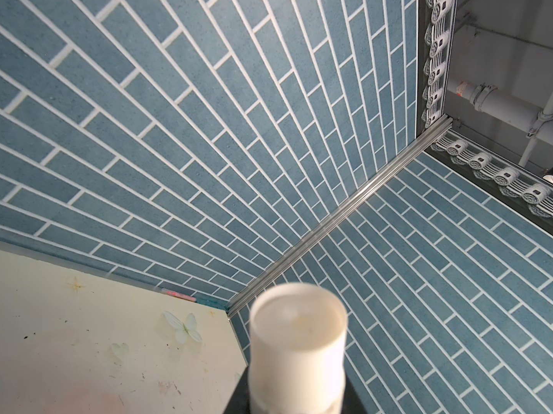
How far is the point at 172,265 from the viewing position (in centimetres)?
66.7

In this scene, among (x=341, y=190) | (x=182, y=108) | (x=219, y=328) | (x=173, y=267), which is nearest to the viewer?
(x=182, y=108)

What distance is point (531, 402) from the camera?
0.48 meters

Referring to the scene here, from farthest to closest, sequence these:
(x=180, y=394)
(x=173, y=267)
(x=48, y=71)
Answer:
1. (x=173, y=267)
2. (x=180, y=394)
3. (x=48, y=71)

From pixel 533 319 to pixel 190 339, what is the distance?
79.4 cm

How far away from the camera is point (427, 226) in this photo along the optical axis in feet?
2.39

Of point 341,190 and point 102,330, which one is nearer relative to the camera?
point 102,330

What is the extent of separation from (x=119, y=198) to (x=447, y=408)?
0.81 m

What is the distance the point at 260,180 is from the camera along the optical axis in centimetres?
63.4

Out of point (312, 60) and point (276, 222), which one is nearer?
point (312, 60)

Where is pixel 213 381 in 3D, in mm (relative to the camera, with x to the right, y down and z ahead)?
(-144, 379, 589)

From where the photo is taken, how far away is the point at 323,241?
33.92 inches

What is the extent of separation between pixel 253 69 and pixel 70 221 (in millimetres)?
409

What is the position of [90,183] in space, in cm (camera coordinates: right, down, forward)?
(-31.4, -3.6, 46.4)

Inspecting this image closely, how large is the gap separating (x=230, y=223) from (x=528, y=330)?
0.73 metres

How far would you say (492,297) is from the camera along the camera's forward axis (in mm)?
589

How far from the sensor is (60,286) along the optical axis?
1.502 ft

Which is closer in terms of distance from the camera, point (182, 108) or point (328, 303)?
point (328, 303)

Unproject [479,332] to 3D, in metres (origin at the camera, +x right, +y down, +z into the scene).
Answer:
(0.483, 0.280, 0.571)

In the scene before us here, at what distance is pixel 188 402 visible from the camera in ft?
1.63

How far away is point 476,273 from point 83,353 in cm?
84.2

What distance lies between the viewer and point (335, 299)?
0.07 meters

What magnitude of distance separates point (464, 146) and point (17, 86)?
1.00 metres
